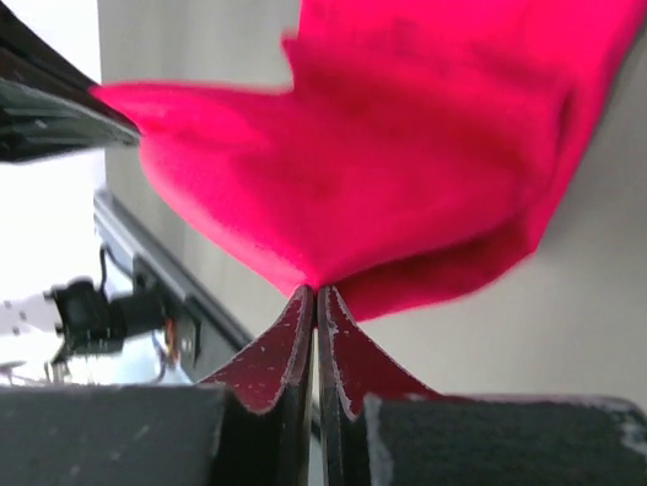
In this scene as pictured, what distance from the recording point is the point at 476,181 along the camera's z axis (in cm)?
22.1

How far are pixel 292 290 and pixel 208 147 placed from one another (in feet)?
0.310

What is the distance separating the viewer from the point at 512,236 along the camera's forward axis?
0.242m

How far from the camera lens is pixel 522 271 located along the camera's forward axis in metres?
0.257

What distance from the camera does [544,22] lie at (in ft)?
0.706

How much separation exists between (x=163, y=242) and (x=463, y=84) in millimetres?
492

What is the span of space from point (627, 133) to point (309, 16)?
0.698ft

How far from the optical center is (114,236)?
30.91 inches

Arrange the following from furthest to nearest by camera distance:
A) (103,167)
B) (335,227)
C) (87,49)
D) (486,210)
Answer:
(103,167) > (87,49) > (486,210) > (335,227)

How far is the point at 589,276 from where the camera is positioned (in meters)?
0.230

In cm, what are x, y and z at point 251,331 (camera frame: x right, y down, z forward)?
(-7.5, 9.2, 50.2)

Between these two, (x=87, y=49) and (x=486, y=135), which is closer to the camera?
(x=486, y=135)

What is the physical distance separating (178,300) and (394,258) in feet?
1.610

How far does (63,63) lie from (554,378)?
30.6 centimetres

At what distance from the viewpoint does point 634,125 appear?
20.2 cm

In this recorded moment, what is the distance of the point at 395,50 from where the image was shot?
0.282 metres

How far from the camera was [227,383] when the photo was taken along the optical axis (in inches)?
3.00

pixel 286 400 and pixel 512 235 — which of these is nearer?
pixel 286 400

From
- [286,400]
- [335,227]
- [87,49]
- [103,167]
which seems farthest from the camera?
[103,167]

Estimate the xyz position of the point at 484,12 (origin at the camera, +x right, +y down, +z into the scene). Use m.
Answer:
(0.081, -0.116, 0.237)

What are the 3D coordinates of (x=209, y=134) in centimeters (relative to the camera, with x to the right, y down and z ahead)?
(-5.4, -5.2, 22.7)

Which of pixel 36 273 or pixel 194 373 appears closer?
pixel 194 373

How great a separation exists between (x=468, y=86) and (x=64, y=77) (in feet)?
0.685
